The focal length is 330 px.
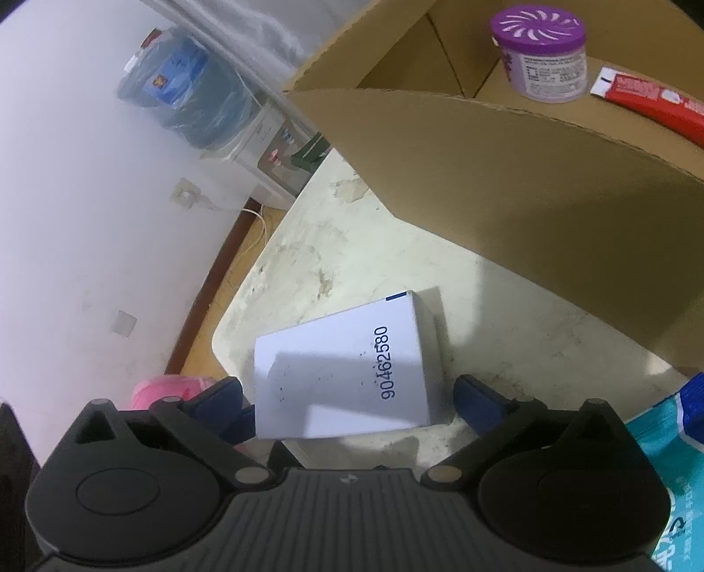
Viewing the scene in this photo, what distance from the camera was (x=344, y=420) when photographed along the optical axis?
0.125 m

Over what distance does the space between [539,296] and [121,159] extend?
104.1 cm

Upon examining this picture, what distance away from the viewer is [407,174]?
0.117 meters

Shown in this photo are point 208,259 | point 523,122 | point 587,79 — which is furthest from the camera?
point 208,259

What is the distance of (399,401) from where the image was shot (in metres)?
0.117

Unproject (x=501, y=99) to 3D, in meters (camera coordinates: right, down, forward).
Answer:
(0.099, -0.123, 0.170)

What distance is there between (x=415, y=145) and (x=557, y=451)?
92 mm

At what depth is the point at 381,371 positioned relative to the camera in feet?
0.408

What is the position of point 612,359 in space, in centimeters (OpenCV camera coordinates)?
(11.7, 3.2, 10.6)

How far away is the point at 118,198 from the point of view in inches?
30.14

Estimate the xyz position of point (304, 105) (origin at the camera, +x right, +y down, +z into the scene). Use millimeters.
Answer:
(-17, -66, 104)

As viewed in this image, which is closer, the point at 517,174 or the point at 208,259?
the point at 517,174

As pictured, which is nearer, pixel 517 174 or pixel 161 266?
pixel 517 174

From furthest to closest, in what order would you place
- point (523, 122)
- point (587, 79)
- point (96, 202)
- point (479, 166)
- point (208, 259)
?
point (208, 259) > point (96, 202) > point (587, 79) > point (479, 166) > point (523, 122)

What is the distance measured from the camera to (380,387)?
122 millimetres

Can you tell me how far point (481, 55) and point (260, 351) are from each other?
235 millimetres

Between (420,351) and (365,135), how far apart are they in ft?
0.269

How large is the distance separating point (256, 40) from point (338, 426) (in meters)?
0.809

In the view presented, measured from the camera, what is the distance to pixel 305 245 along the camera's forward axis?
227mm

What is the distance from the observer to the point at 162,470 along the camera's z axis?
0.155 feet

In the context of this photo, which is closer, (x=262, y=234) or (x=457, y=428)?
(x=457, y=428)

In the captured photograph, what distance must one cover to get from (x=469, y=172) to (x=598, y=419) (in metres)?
0.079

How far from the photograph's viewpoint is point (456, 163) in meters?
0.088
